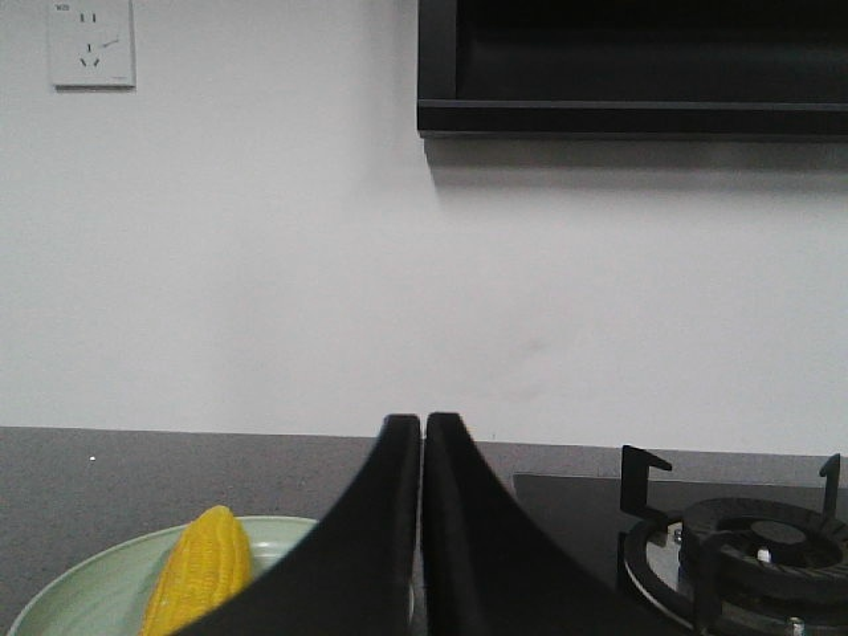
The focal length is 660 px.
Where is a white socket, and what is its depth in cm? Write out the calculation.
Location: (92, 44)
Edge pixels: (48, 45), (134, 45)
Size in pixels = 134 - 48 = 86 px
Real size ≈ 8.9 cm
Depth = focal length × real size / size in pixels = 660 × 8.9 / 86 = 68.3 cm
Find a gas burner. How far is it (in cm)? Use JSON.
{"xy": [755, 543], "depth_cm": 41.7}
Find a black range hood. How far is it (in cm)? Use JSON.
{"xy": [636, 68], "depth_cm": 64.9}
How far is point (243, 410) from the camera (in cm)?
74.5
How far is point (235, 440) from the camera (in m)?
0.715
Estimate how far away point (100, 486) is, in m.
0.595
